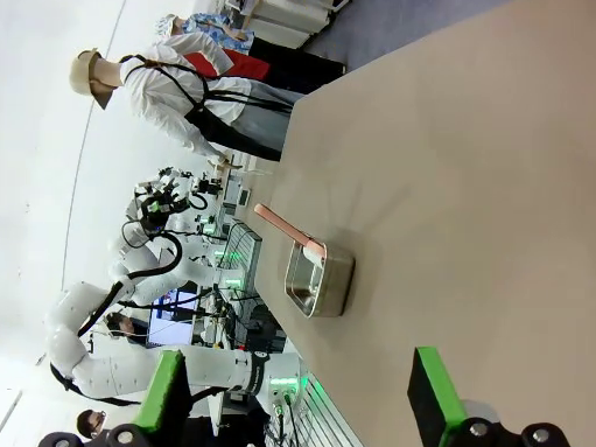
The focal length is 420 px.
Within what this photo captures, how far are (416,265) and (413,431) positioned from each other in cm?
20.4

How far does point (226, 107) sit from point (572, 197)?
4.798ft

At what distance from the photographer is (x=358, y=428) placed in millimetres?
549

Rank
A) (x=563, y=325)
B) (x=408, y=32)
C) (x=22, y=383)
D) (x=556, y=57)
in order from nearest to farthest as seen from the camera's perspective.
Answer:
(x=563, y=325) → (x=556, y=57) → (x=408, y=32) → (x=22, y=383)

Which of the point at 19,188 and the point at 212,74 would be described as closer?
the point at 212,74

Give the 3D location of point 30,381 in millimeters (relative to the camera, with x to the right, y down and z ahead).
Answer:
(-2684, 1523, 3415)

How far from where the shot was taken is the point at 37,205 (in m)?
4.090

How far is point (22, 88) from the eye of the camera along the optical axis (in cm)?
389.2

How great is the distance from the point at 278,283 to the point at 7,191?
4357 millimetres

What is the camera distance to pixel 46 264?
4177 mm

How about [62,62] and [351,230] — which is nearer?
[351,230]

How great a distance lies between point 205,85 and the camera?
5.248ft

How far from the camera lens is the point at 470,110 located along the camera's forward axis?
466 mm

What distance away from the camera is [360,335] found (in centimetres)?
60.8

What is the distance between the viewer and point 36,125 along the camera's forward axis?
3997 mm

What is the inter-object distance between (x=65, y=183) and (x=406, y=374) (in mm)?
4608

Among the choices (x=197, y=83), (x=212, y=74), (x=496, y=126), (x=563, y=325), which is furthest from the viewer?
(x=212, y=74)

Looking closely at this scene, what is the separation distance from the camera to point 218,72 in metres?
1.833

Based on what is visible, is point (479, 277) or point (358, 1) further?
point (358, 1)

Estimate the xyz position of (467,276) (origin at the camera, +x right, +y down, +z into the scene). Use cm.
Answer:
(17.9, 5.4, 42.1)

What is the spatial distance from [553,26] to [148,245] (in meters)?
1.215

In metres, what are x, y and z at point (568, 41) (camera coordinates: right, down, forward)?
(0.262, -0.183, 0.327)

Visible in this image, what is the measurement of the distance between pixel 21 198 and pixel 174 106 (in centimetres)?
361.2
